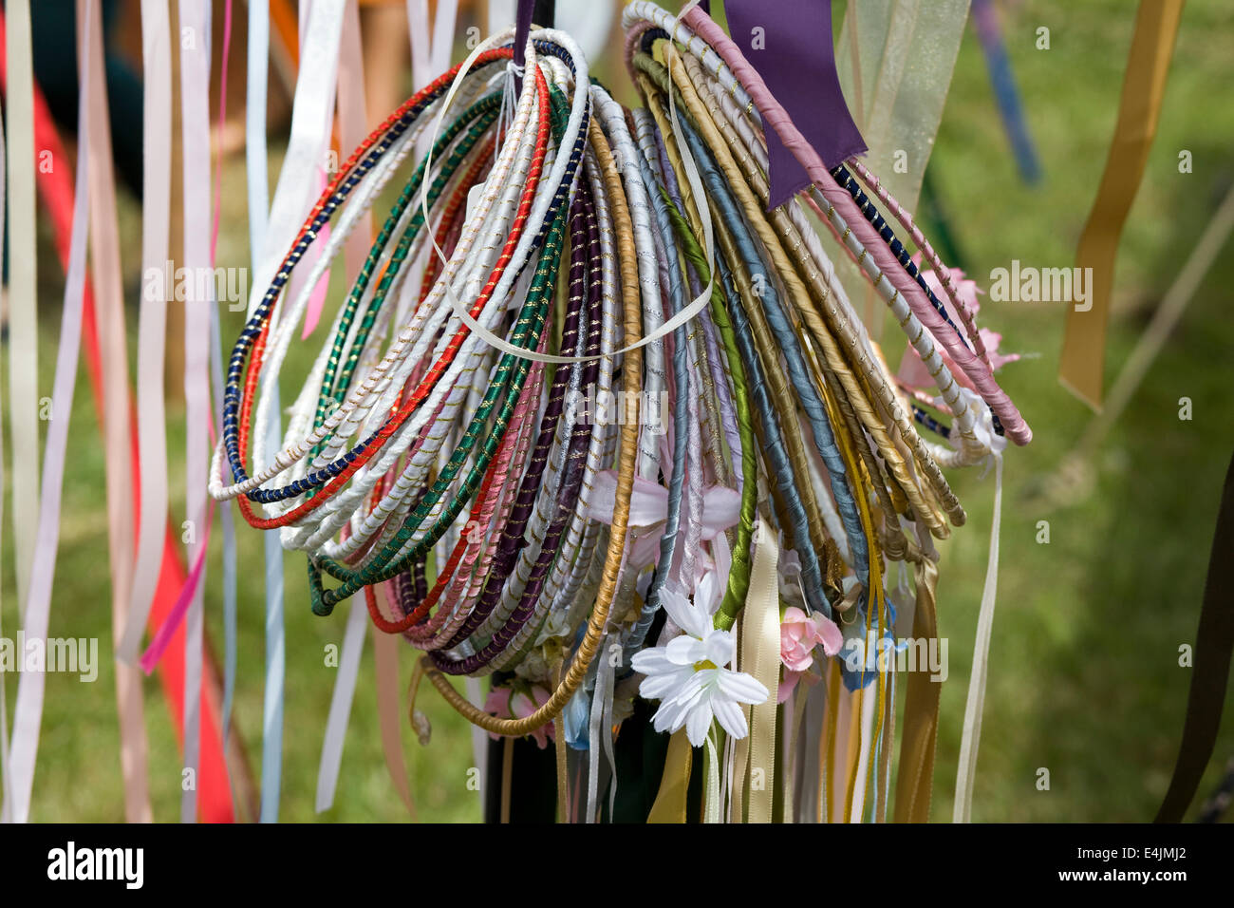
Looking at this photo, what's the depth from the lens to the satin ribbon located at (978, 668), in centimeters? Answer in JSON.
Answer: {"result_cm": 50.5}
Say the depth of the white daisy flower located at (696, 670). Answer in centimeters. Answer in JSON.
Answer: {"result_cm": 43.6}
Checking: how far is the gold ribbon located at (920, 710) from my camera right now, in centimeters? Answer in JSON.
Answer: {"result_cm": 49.2}
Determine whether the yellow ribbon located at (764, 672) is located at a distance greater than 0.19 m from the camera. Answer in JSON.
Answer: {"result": true}
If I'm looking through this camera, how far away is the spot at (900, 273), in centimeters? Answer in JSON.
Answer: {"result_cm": 42.5}
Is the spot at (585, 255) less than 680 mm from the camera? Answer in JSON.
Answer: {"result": true}
